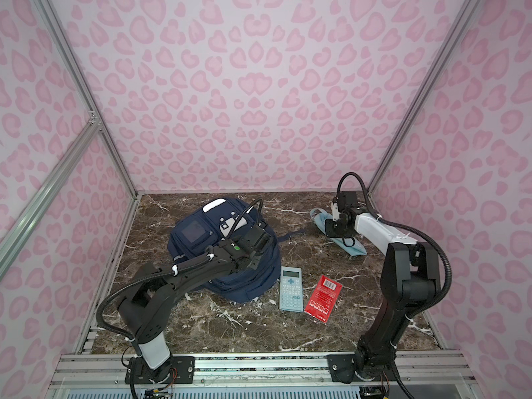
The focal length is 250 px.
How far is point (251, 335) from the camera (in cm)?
81.4
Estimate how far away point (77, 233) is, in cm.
87.7
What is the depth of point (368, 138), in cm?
105.2
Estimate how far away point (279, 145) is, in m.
1.075
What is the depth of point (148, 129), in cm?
101.1
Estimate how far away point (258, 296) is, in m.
0.886
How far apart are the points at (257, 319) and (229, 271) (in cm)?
32.3
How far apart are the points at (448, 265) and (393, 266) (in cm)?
9.0
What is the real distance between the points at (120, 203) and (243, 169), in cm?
60.4
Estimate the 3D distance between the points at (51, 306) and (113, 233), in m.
0.411
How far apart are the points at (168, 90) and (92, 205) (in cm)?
51.8
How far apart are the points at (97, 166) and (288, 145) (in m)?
0.787
